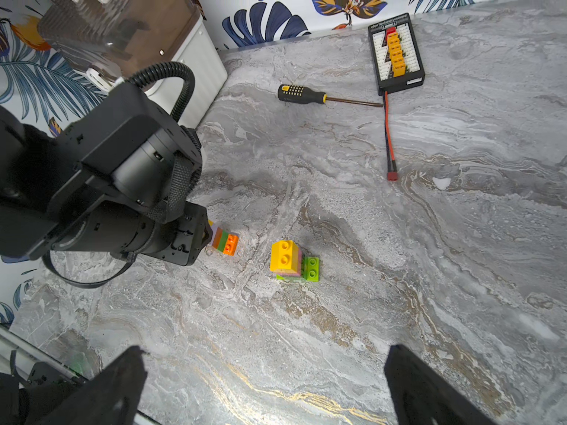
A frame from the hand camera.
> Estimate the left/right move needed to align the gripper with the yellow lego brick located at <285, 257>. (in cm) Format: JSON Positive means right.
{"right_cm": 1.7}
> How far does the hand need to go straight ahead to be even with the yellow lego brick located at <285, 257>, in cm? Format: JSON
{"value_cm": 17.6}
